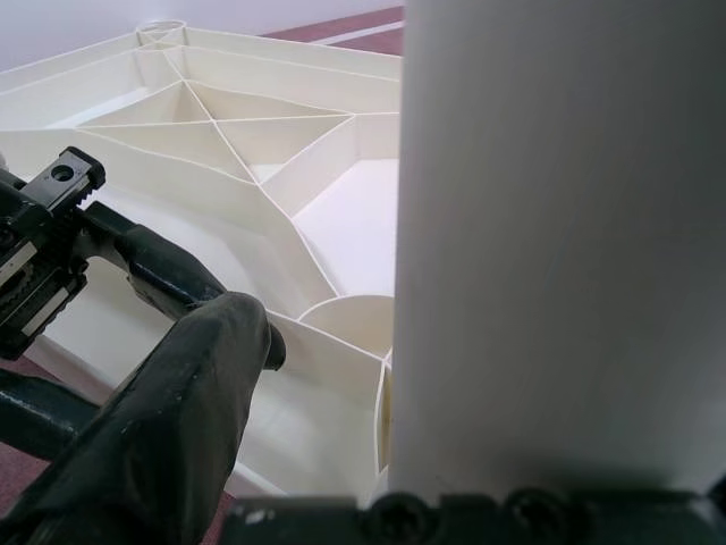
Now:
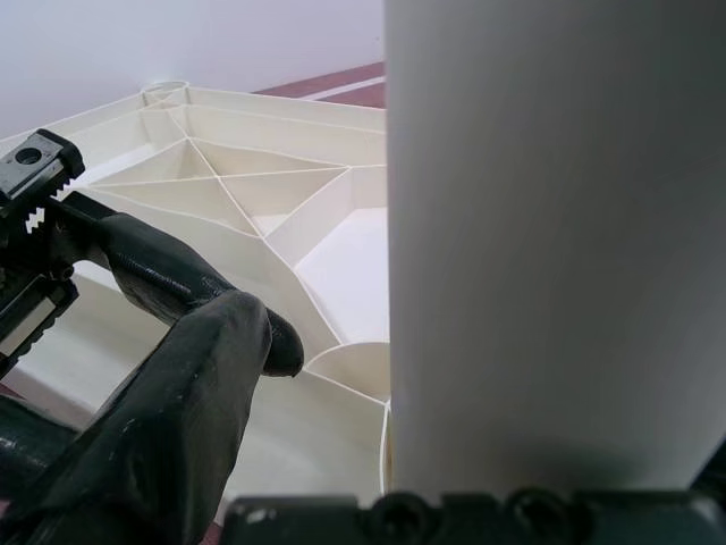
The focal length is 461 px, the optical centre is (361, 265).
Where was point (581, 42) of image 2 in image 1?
out of view
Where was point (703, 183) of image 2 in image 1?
out of view
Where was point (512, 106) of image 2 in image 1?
out of view
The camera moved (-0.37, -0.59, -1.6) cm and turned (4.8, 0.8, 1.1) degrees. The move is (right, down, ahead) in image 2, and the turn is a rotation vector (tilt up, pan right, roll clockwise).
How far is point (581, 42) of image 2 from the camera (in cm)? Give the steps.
Same point in image 1: out of view, so can't triangulate
Depth by eye ≈ 4.6 cm
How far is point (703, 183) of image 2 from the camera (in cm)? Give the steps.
Same point in image 1: out of view, so can't triangulate
Depth by eye ≈ 4.9 cm
